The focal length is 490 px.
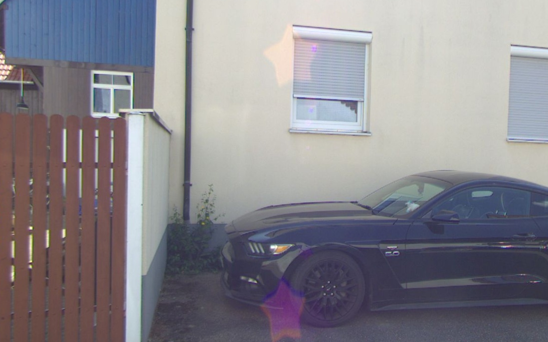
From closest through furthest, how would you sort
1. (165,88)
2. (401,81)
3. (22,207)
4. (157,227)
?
1. (22,207)
2. (157,227)
3. (165,88)
4. (401,81)

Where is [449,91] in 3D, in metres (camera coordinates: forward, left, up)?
(7.05, -2.57, 1.12)

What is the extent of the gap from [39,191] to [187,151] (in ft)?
10.5

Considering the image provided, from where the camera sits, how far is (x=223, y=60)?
6537 mm

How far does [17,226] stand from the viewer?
11.0ft

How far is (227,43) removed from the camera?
6.53 meters

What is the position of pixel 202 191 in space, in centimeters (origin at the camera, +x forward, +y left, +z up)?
(657, 93, -27)

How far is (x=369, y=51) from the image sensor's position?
6.83 meters

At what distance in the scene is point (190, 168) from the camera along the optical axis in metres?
6.53

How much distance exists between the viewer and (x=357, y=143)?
22.4ft

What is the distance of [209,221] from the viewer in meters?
6.59

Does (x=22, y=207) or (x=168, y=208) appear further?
(x=168, y=208)

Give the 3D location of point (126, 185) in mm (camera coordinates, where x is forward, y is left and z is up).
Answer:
(3523, 1028, -100)

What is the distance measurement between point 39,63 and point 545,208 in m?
14.9

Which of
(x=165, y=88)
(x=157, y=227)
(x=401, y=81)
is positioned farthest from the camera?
(x=401, y=81)

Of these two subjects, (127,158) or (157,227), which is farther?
(157,227)

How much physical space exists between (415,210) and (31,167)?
311cm

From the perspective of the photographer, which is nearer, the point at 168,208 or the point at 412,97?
the point at 168,208

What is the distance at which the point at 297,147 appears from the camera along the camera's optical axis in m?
6.72

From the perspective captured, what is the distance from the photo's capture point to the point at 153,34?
21.0 ft

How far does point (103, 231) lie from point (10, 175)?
0.67 m

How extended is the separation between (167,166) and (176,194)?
14.9 inches

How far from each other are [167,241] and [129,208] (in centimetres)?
293
